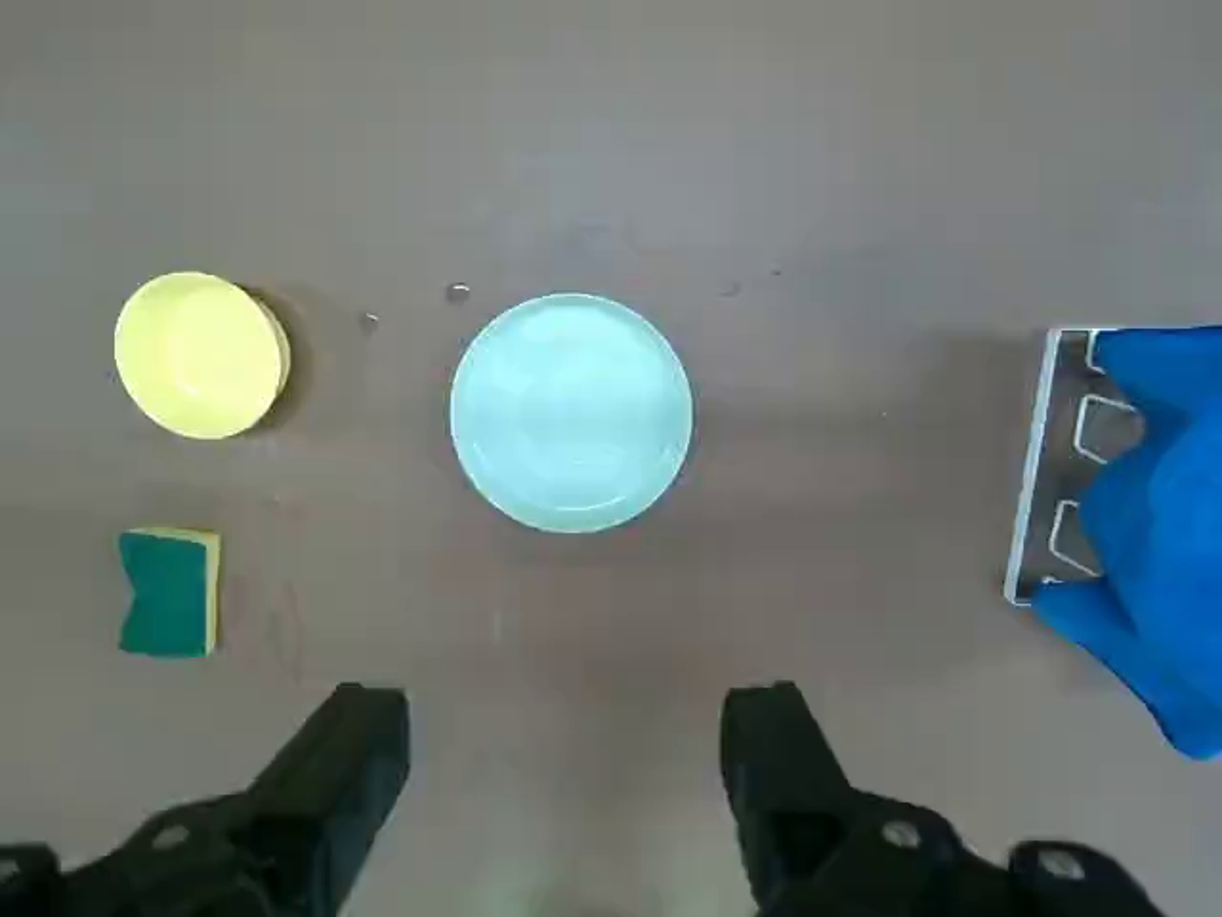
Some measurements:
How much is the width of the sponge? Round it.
3 in

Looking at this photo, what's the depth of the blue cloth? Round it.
18 in

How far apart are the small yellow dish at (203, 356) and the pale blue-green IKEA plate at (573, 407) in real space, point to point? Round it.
11 in

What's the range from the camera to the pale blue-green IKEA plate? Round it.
23 in

